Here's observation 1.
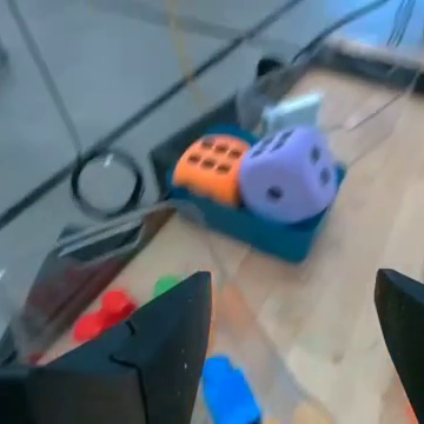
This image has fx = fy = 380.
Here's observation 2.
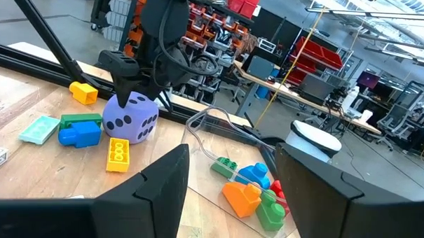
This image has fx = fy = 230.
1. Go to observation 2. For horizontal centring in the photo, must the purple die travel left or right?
right
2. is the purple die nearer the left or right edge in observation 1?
right
